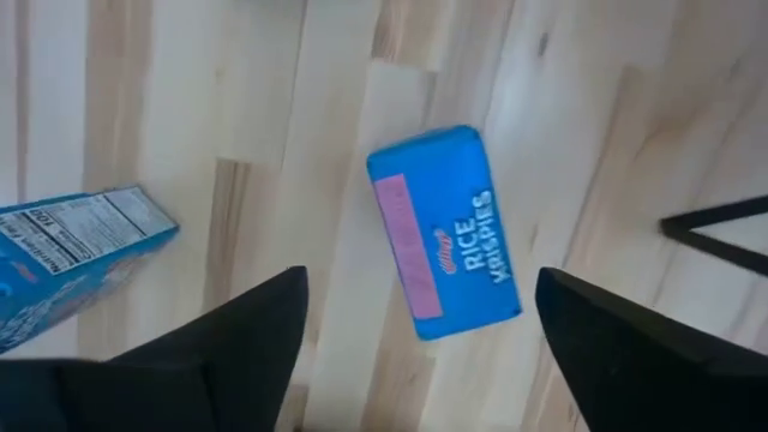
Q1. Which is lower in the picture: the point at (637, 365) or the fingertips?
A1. The point at (637, 365).

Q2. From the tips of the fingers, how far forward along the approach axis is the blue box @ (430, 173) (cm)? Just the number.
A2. 3.3

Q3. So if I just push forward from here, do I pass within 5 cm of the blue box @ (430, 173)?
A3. Yes.

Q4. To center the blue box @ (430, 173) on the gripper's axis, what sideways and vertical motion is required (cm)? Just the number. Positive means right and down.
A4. [0.4, -2.3]

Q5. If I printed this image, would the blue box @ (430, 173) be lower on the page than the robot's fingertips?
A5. No.

